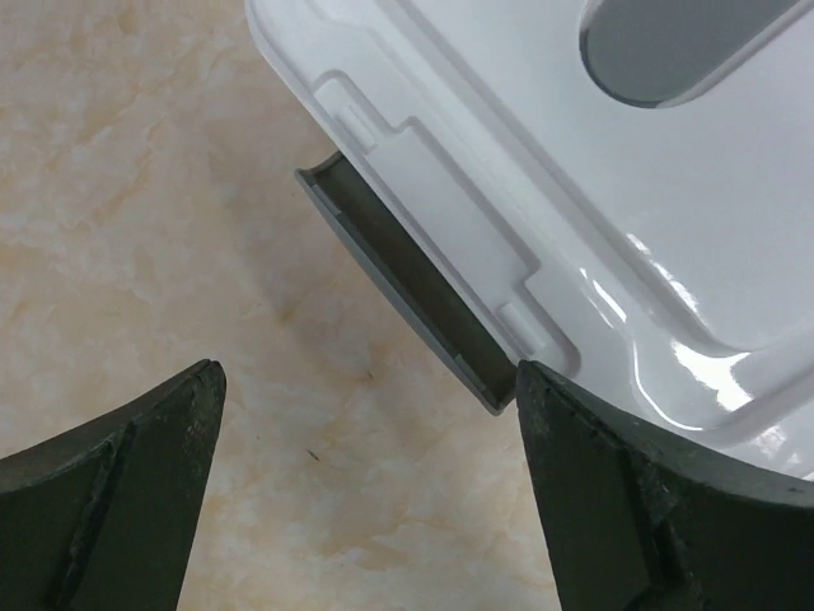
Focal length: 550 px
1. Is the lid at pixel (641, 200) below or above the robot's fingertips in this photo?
above
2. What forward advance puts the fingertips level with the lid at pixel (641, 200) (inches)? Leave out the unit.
1.1
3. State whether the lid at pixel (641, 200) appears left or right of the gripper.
right
